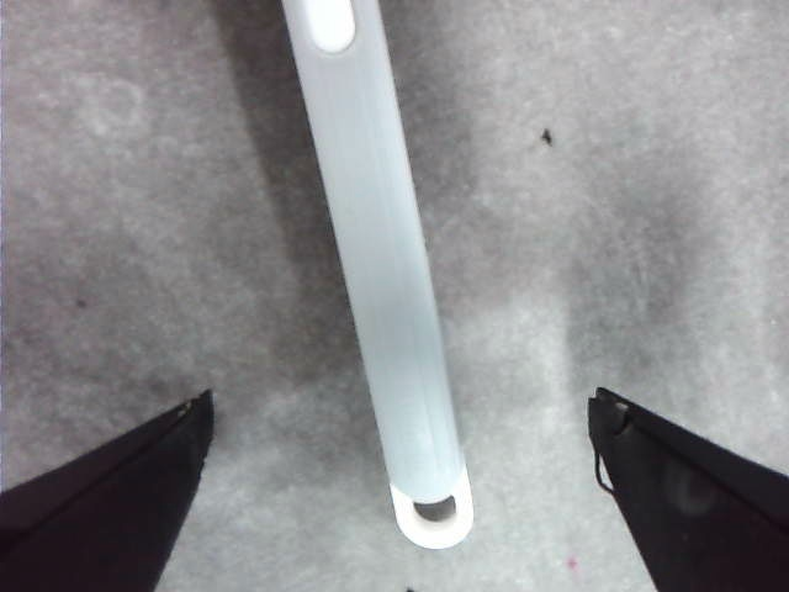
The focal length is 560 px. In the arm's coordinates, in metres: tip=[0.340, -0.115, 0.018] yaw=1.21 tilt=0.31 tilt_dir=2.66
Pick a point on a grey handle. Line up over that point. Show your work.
Grey handle: pixel (384, 271)
Where the gripper would land: (403, 409)
Error right in the picture ≈ -0.005 m
Error up in the picture ≈ 0.033 m
Picture right, in the arm's axes = (cos(yaw), sin(yaw)) = (cos(1.21), sin(1.21)) = (0.353, 0.936)
Picture up, in the arm's axes = (-sin(yaw), cos(yaw)) = (-0.936, 0.353)
Move = error right * picture right + error up * picture up = -0.005 * (0.353, 0.936) + 0.033 * (-0.936, 0.353) = (-0.033, 0.007) m
Goal = tip + move = (0.340, -0.115) + (-0.033, 0.007) = (0.307, -0.108) m
Length of the move = sqrt((-0.033)^2 + 0.007^2) = 0.034 m
Lined up before the move (within 0.02 m)? 0.034 >= 0.02, so no
